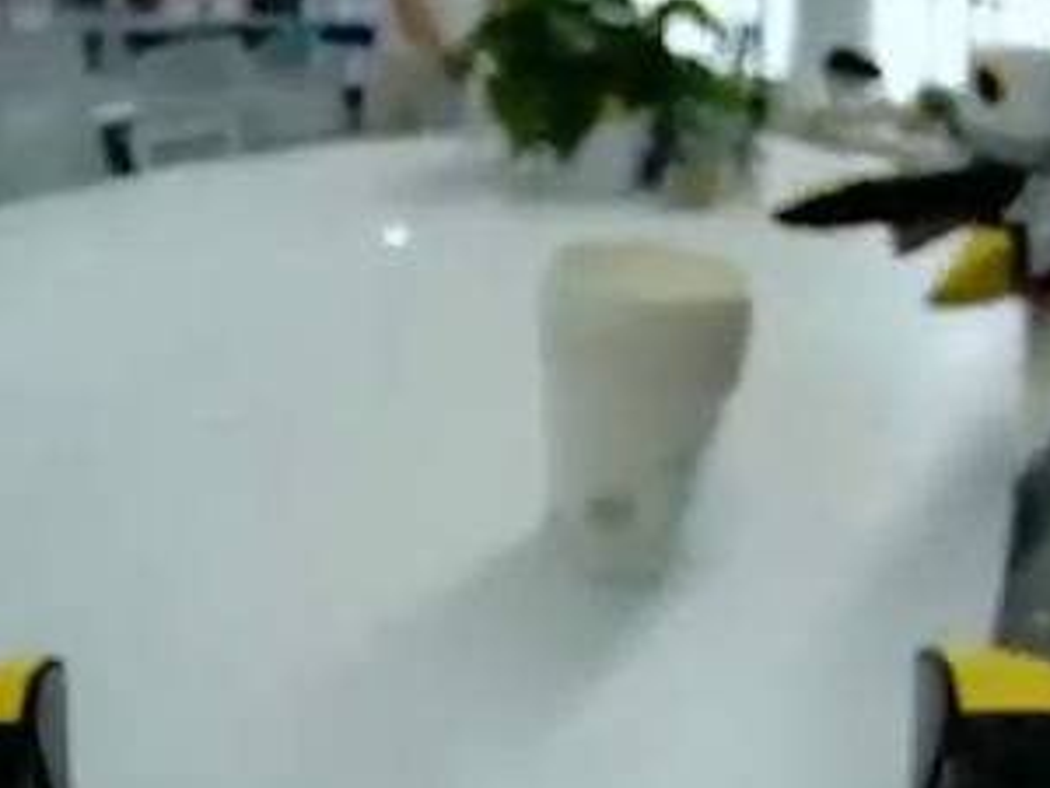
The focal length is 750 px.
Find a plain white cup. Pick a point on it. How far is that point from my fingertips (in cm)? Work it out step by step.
Where the fingertips would meet: pixel (448, 635), depth ≈ 12.4 cm
Plain white cup: pixel (642, 316), depth ≈ 21.6 cm
Ahead = object depth − fingertip depth = 21.6 − 12.4 = 9.2 cm
Right of the fingertips ≈ 5.5 cm
Down from the fingertips ≈ -5.9 cm
Straight-line distance = √(ahead² + right² + down²) = √(9.2² + 5.5² + (-5.9)²) = 12.2 cm
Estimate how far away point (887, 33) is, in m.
4.560
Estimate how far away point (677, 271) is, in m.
0.237
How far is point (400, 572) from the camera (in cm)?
26.6
